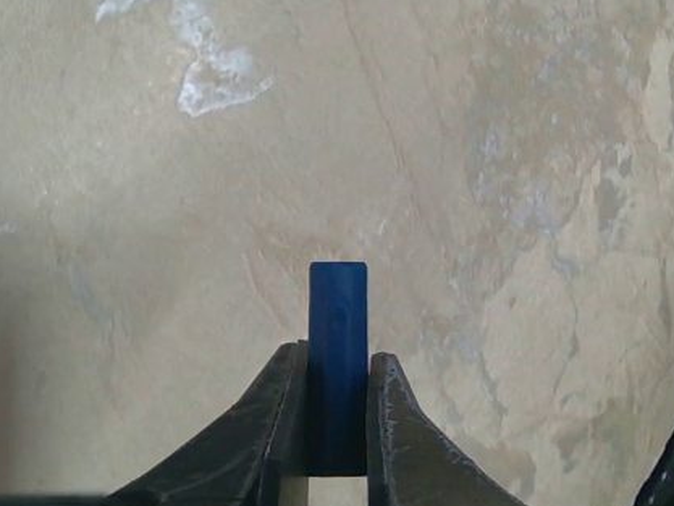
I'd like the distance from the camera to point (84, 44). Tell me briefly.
21.5 centimeters or so.
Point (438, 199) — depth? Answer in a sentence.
Its depth is about 26.0 centimeters.
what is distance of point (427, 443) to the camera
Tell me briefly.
Somewhere near 9.3 centimeters.
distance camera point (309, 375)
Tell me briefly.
Maybe 12.7 centimeters.
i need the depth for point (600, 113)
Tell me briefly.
28.9 centimeters, roughly.
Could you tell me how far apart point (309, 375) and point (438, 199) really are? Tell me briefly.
Close to 14.6 centimeters.
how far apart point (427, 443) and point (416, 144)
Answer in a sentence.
I get 17.7 centimeters.
